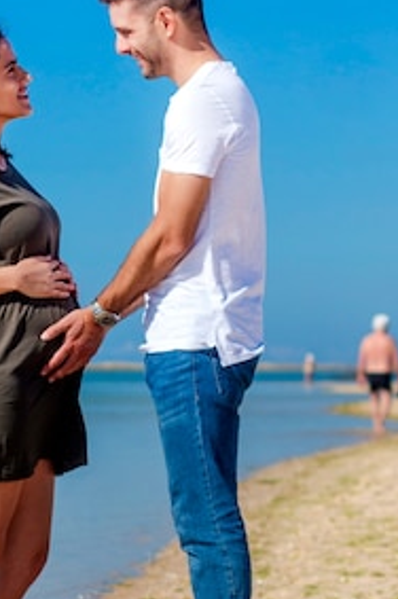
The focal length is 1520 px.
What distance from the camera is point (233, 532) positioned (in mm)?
4532

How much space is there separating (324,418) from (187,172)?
96.3 feet

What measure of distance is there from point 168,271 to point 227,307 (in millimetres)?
205

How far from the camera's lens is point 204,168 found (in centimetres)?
443

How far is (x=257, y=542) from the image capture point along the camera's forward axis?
10079mm

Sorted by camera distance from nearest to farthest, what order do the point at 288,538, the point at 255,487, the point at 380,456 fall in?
the point at 288,538, the point at 255,487, the point at 380,456

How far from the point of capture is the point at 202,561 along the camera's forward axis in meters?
4.53

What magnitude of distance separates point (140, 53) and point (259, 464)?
559 inches

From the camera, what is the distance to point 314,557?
8.95 meters

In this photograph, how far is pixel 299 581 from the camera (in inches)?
317

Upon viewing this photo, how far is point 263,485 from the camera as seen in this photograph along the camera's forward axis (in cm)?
1498

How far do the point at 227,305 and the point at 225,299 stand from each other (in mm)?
20

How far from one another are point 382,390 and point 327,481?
9.44 meters

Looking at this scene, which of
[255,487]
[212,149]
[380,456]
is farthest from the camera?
[380,456]

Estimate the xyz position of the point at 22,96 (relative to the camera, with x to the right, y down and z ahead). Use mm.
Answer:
(-563, -647, 4852)

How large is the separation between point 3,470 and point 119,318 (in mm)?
586

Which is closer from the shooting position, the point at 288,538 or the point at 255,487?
the point at 288,538

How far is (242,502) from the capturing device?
1320 centimetres

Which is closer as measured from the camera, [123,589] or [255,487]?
[123,589]

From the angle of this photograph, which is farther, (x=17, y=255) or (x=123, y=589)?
(x=123, y=589)

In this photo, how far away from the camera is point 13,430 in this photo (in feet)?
15.2

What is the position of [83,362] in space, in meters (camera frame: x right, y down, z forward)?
(-0.36, 0.20, 4.70)

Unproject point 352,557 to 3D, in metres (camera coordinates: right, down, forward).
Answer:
(0.89, 1.50, 8.84)
